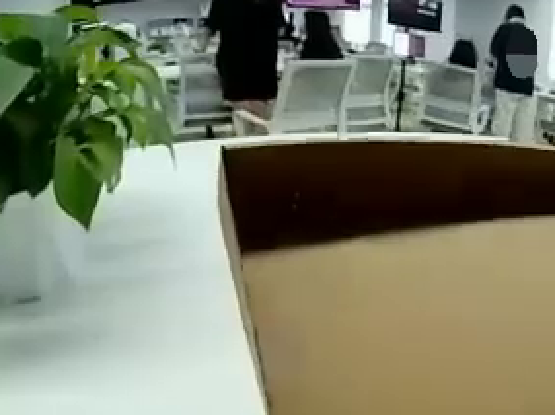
1. From where this photo was taken, how far away is pixel (x=474, y=304)? No need to be exact.
around 19 centimeters
2. So how far is pixel (x=37, y=378) from pixel (x=474, y=304)? No need to be exact.
around 34 centimeters
3. Is pixel (x=113, y=108) farther from the camera than pixel (x=462, y=363), or is it the other way around?
pixel (x=113, y=108)
4. Distance of pixel (x=536, y=264) from the lens? No need to be exact.
around 22 centimeters
5. Does the camera see pixel (x=37, y=378) at a greater distance than pixel (x=84, y=76)? True or false?
false
6. Can you tell if pixel (x=382, y=123) is more than 500 centimeters away from the camera? True or false?
false
7. Measure pixel (x=536, y=264) to pixel (x=84, y=76), straight line. No need to be exact.
around 42 centimeters
